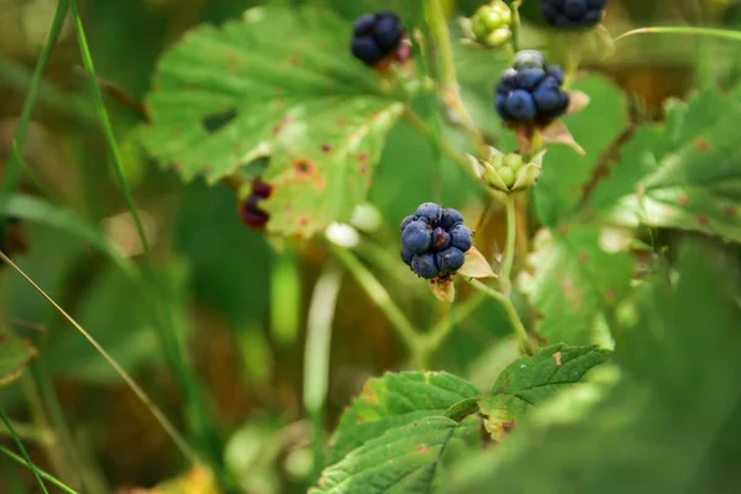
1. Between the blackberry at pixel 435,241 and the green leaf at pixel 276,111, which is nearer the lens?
The blackberry, it seems.
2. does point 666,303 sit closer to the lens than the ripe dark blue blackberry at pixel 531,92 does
Yep.
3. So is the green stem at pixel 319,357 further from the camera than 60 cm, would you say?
Nope.
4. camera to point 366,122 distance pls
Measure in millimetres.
Looks like 260 mm.
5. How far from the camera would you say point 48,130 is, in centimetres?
Its depth is about 38.4 cm.
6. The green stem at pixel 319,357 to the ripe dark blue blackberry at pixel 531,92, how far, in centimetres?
Around 10.2 cm, point to point.
